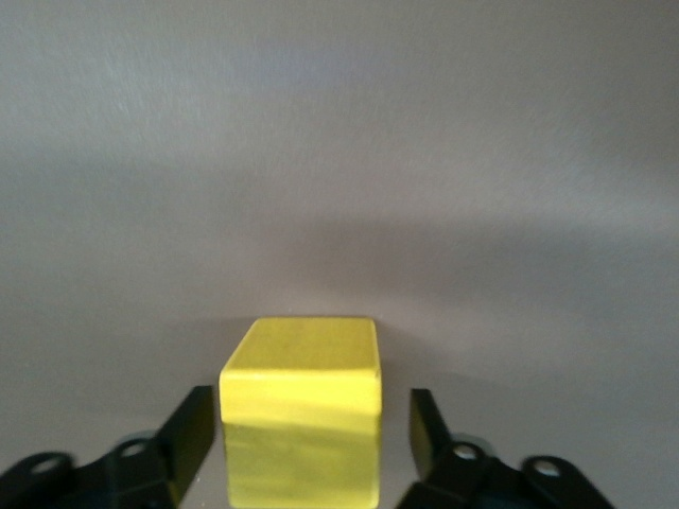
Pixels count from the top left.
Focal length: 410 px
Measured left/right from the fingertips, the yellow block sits 0.2 centimeters to the left.
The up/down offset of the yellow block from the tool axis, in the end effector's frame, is 2.6 centimeters up.
